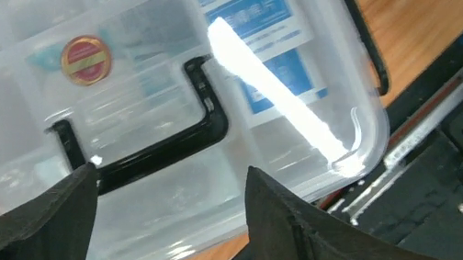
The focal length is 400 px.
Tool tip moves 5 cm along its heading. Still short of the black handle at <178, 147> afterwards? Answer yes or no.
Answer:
no
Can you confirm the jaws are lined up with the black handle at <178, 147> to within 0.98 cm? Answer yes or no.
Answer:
no
